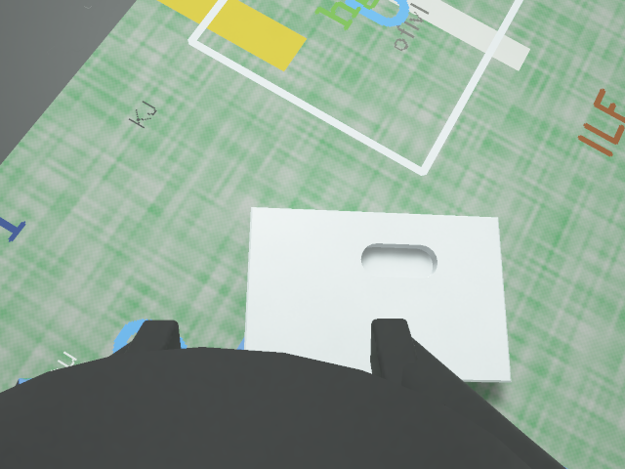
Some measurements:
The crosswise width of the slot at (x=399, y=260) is 0.9 centimeters.
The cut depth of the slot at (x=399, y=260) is 0.4 centimeters.
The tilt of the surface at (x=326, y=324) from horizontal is 0°.
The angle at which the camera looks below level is 74°.
